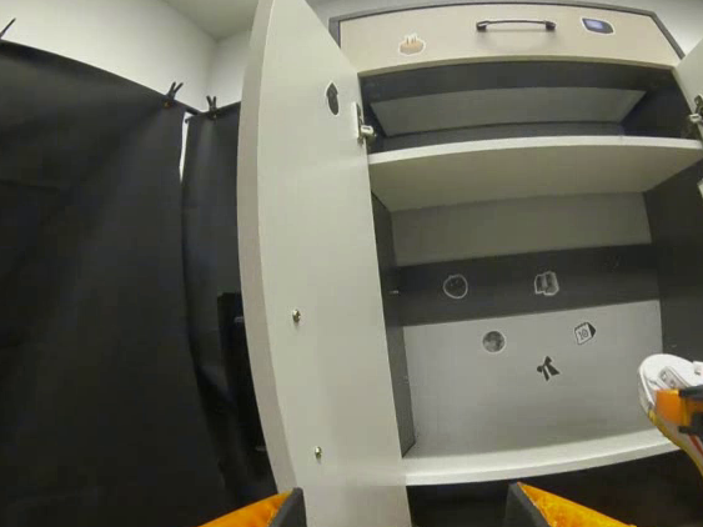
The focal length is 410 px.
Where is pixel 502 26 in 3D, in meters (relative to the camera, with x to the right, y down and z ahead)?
(0.192, -0.401, 0.454)

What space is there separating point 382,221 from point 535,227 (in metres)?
0.275

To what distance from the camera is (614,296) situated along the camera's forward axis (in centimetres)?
60.2

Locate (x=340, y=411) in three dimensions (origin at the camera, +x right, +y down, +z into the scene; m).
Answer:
(-0.011, 0.120, 0.271)

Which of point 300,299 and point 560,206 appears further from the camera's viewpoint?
point 560,206

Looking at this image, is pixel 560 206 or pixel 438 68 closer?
pixel 438 68

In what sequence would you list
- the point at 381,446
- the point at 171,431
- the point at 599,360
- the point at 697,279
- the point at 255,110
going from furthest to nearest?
1. the point at 171,431
2. the point at 599,360
3. the point at 697,279
4. the point at 381,446
5. the point at 255,110

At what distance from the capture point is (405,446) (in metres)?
0.536

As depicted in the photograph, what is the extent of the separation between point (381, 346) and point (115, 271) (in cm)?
72.4

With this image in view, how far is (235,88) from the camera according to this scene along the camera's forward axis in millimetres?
1615

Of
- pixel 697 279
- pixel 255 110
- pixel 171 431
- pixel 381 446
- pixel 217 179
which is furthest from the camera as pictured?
pixel 217 179

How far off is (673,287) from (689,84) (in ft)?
1.275

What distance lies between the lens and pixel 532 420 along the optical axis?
61.6 cm

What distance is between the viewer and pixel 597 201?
0.629 meters

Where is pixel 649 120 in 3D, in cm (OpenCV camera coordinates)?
(47.8, -30.3, 49.7)

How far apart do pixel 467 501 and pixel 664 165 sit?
0.722m

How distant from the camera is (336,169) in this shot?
352mm

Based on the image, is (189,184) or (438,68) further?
(189,184)

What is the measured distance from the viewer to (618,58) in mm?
408

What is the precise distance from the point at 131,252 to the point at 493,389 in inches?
34.43

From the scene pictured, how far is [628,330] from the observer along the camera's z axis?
58.7 centimetres

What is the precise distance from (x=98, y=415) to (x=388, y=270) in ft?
2.351

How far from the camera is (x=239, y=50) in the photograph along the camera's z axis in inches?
65.34
